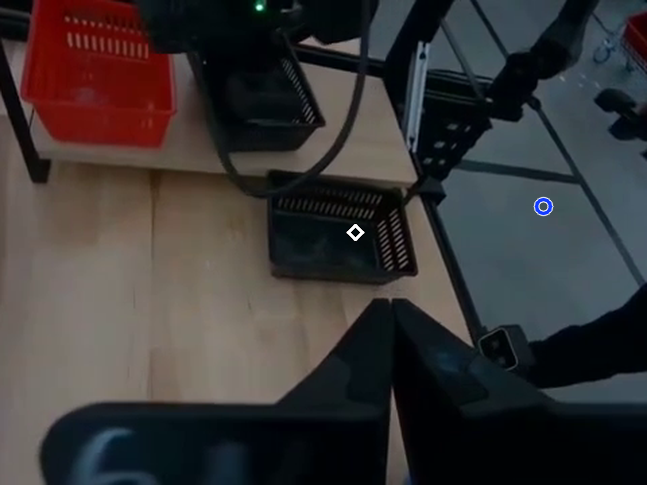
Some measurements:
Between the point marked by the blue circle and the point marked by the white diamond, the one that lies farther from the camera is the point marked by the blue circle.
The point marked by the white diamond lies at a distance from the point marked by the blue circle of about 1932 mm.
